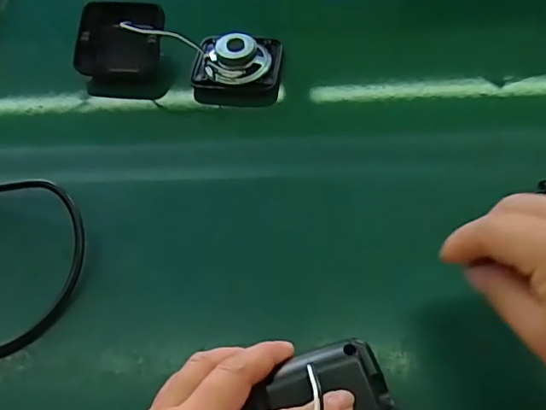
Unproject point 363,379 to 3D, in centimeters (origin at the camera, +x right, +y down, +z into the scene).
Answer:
(4.6, 8.8, 26.5)

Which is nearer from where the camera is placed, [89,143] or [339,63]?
[89,143]

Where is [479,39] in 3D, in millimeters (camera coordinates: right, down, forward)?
(288, -230, 731)

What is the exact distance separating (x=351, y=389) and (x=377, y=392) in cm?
1.7

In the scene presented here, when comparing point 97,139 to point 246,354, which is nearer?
point 246,354

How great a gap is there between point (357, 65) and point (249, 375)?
0.613m

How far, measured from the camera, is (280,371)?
27.1 centimetres

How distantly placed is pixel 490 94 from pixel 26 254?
0.366m

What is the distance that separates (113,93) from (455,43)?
0.506m

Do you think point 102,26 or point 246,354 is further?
point 102,26

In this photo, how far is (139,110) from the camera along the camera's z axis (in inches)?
16.92

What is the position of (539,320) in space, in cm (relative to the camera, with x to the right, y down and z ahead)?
(11.0, 4.8, 21.6)

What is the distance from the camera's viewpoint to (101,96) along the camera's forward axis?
1.464 feet

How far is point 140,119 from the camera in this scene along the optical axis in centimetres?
42.9

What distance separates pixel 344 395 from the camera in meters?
0.255

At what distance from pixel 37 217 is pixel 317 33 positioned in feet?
1.700

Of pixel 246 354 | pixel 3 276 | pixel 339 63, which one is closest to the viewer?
pixel 246 354

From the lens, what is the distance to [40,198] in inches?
15.05

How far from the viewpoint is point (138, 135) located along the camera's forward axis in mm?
426

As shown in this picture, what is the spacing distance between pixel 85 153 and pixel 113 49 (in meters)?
0.107

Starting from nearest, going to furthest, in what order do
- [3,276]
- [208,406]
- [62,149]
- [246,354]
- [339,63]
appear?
[208,406] < [246,354] < [3,276] < [62,149] < [339,63]

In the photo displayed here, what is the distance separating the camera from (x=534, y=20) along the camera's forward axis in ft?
2.275

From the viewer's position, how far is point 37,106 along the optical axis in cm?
43.9
